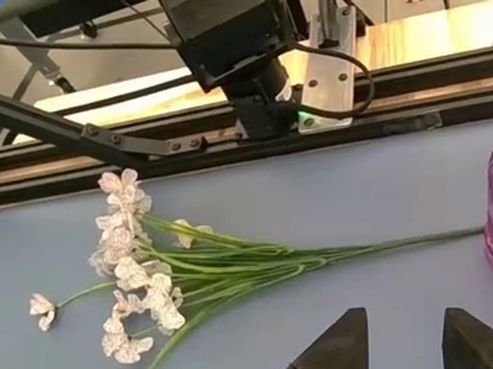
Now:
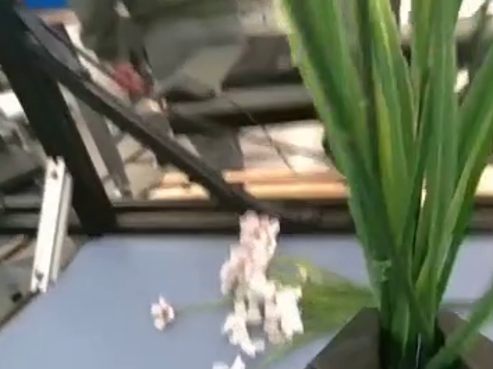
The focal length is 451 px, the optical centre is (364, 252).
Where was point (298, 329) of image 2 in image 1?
[178, 322]
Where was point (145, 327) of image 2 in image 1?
[27, 328]
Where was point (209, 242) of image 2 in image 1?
[80, 204]
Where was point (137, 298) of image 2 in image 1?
[15, 292]
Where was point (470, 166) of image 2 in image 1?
moved
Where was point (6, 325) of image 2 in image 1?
out of view
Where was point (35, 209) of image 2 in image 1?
out of view
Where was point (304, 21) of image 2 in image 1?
moved
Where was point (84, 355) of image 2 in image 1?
out of view
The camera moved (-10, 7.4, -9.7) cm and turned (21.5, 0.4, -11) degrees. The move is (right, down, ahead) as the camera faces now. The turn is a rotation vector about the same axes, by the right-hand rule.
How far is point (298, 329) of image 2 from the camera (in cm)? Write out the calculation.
Same point in image 1: (178, 322)
Lens distortion: small
With the camera's turn undone = (178, 322) rotated by (-21.5, -0.4, 11) degrees = (122, 470)
Disparity in x = 122 - 298 = -176 px
Pixels from centre = 122 - 364 = -242 px
Depth = (focal length * move right - pixels from centre * move ahead) / disparity = (451 * (-10) - (-242) * (-9.7)) / (-176) = (-4510 - 2347.4) / (-176) = -6857.4 / (-176) = 39.0 cm
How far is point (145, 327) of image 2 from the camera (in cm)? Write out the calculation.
Same point in image 1: (27, 328)
Lens distortion: too large to triangulate
Depth ~ 43.5 cm
